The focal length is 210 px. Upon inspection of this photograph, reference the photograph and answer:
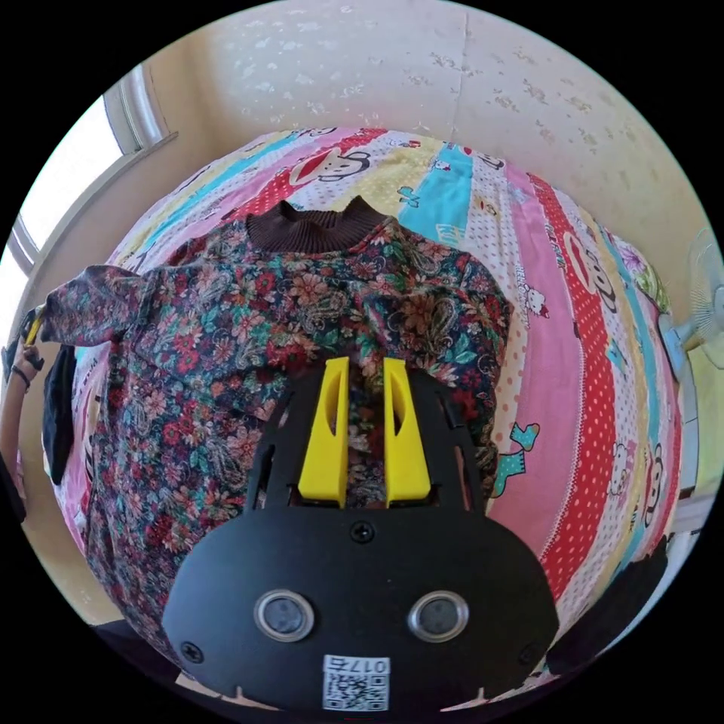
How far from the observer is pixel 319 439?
0.07 meters

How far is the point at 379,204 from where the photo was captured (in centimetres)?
26.5

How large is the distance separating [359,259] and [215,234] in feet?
0.72

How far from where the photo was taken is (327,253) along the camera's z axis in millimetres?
203

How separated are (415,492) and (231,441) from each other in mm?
152

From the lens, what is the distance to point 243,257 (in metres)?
0.21

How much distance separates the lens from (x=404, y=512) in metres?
0.05

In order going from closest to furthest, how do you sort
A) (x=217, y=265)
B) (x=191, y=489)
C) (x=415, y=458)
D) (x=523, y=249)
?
(x=415, y=458) → (x=191, y=489) → (x=217, y=265) → (x=523, y=249)

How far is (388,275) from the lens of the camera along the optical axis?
19.4cm

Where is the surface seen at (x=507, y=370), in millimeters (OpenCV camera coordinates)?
(144, 0, 183)

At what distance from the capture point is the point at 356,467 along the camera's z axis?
14.6cm

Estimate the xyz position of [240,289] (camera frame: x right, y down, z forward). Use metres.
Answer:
(-0.117, -0.078, 0.175)

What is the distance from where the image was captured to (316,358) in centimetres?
16.5

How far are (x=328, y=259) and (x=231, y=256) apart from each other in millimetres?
138

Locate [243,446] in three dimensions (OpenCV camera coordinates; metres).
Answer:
(-0.095, 0.060, 0.146)

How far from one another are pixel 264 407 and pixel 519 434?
0.23 metres

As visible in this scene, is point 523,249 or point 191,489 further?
point 523,249

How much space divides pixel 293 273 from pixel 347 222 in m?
0.10

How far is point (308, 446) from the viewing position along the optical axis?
73 mm

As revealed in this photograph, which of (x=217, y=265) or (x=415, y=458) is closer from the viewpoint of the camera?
(x=415, y=458)

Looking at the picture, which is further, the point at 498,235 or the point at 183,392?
the point at 498,235

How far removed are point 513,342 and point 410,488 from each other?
0.688 ft

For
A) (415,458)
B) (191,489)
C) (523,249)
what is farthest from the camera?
(523,249)
